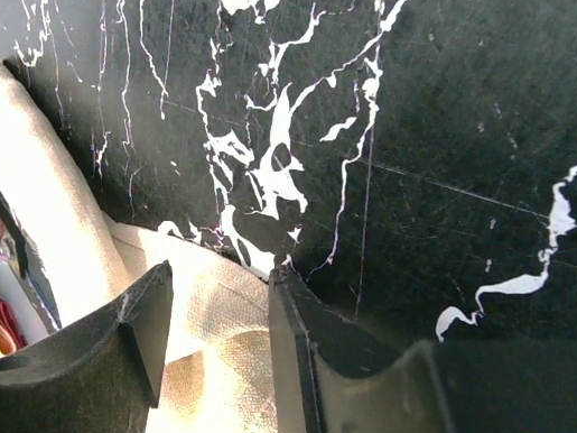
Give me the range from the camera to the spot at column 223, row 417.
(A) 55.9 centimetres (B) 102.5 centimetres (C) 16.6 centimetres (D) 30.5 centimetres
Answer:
C
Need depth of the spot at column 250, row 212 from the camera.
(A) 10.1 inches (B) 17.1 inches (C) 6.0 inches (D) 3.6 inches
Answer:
C
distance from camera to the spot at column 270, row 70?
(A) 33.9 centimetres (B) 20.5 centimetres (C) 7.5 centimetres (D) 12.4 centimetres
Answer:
D
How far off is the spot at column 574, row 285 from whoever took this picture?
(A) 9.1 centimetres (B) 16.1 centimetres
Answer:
A
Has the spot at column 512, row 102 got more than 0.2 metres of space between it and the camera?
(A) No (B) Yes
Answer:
A
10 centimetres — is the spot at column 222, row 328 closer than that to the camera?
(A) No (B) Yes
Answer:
A
